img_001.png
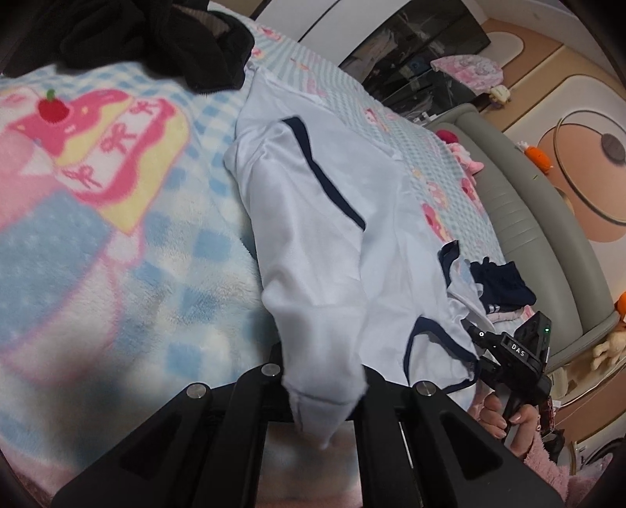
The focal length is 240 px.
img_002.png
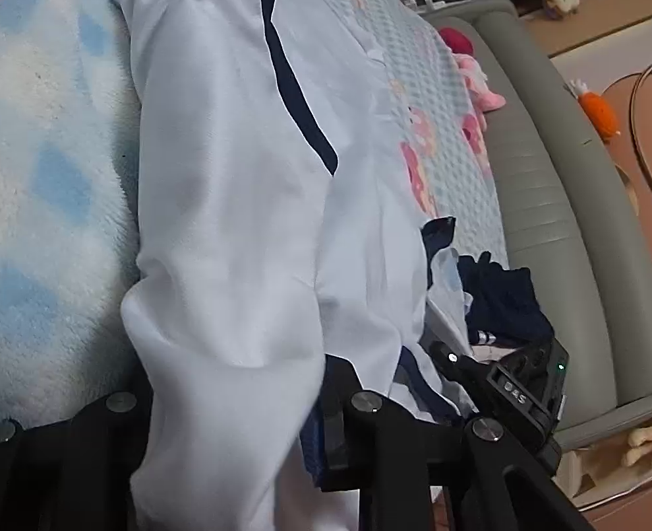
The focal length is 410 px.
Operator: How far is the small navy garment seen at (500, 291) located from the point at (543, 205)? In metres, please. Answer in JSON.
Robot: {"answer_m": 0.633}
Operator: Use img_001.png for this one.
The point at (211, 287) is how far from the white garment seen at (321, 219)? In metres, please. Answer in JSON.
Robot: {"answer_m": 0.082}
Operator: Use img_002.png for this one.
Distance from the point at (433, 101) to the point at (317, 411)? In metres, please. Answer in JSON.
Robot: {"answer_m": 0.876}
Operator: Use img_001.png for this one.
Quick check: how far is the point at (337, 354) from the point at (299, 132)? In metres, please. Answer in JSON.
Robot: {"answer_m": 0.170}
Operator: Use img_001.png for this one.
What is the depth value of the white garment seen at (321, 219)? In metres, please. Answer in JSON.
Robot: {"answer_m": 0.152}
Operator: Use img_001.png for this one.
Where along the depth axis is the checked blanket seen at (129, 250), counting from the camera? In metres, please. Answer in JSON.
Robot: {"answer_m": 0.080}
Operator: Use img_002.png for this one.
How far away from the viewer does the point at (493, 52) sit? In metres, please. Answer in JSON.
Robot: {"answer_m": 1.306}
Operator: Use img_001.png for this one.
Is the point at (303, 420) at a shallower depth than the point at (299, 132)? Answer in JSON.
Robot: {"answer": true}
